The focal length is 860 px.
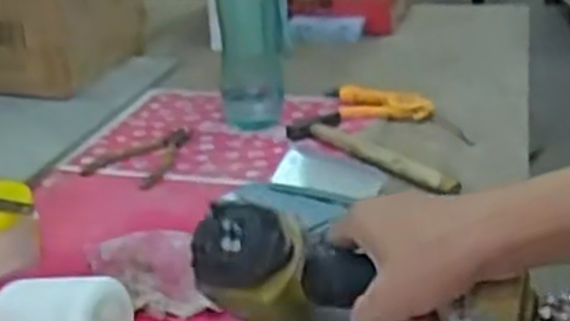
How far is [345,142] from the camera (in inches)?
38.48

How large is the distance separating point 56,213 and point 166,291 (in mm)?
194

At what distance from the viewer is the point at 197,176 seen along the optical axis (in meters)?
0.941

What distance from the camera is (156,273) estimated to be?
704mm

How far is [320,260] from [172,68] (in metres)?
0.846

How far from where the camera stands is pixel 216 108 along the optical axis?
3.676ft

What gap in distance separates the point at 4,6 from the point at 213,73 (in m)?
0.346

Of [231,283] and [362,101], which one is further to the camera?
[362,101]

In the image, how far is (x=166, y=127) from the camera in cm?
107.0

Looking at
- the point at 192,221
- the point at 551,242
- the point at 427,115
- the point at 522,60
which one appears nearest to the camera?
the point at 551,242

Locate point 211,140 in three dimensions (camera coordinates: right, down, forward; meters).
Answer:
(-0.089, -0.025, 1.033)

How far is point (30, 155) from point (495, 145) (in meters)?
0.537

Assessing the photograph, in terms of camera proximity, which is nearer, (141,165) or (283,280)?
(283,280)

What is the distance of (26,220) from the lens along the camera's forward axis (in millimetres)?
737

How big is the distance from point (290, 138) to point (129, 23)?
0.435 metres

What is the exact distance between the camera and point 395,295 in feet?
1.483

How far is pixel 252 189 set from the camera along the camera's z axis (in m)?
0.868

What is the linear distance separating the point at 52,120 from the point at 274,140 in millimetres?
294

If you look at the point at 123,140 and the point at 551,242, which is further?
the point at 123,140

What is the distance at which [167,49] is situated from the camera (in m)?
1.406

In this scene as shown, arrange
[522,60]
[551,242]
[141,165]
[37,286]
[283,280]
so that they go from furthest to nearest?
[522,60] > [141,165] > [37,286] > [283,280] > [551,242]

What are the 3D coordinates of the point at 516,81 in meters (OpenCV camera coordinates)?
(0.360, -0.124, 1.333)

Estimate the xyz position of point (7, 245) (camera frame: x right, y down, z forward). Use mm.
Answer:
(-237, 72, 737)
